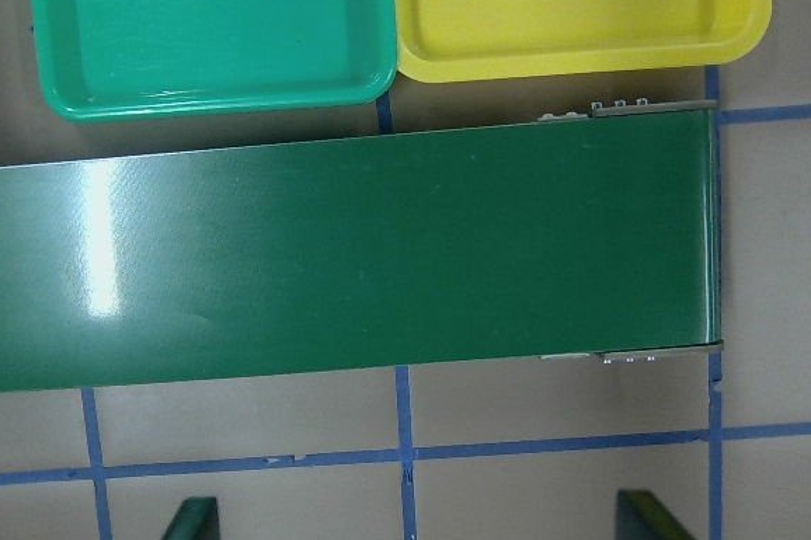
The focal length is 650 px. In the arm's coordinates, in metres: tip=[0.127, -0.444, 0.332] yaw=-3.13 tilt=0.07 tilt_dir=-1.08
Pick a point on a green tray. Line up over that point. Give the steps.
Green tray: pixel (155, 27)
Spot straight below the gripper: (397, 340)
Error right in the image ≈ -0.169 m
Error up in the image ≈ 0.223 m
Image right, in the arm's axes = (cos(yaw), sin(yaw)) = (cos(-3.13), sin(-3.13)) = (-1.000, -0.012)
Image up, in the arm's axes = (-sin(yaw), cos(yaw)) = (0.012, -1.000)
Move = error right * image right + error up * image up = -0.169 * (-1.000, -0.012) + 0.223 * (0.012, -1.000) = (0.172, -0.221) m
Goal = tip + move = (0.127, -0.444) + (0.172, -0.221) = (0.299, -0.665) m
Distance to move = sqrt(0.172^2 + (-0.221)^2) = 0.280 m
Lined up before moving (within 0.02 m)? 0.280 >= 0.02, so no
